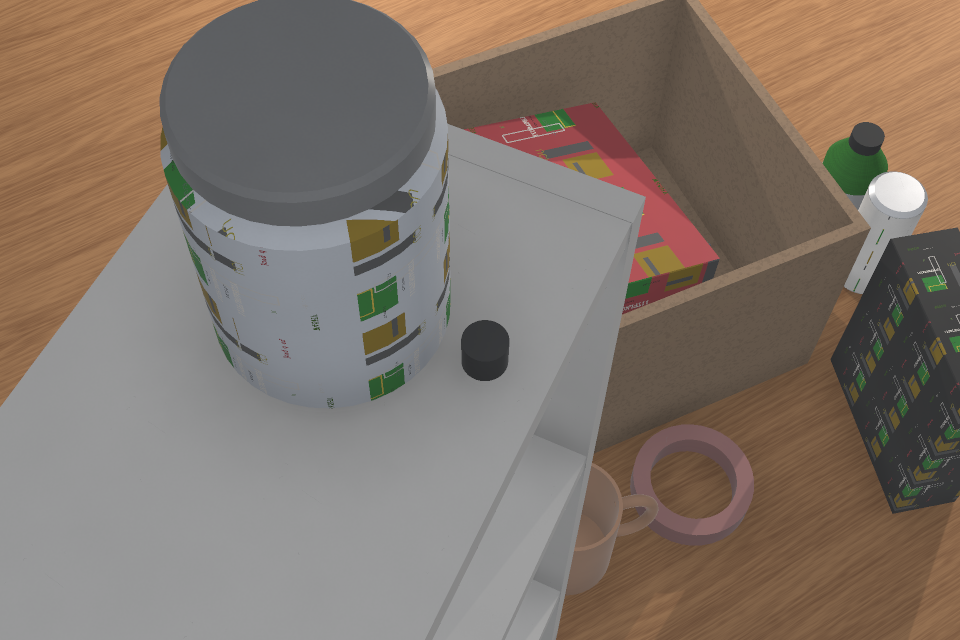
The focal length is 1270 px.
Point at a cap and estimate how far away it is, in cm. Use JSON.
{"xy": [485, 350], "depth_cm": 44.6}
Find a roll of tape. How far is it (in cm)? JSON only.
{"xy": [711, 449], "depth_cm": 114.0}
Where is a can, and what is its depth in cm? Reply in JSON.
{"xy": [887, 219], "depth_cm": 114.1}
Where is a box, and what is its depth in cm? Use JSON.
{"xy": [908, 369], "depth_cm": 104.5}
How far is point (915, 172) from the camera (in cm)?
132.7
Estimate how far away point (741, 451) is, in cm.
113.0
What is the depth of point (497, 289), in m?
0.477
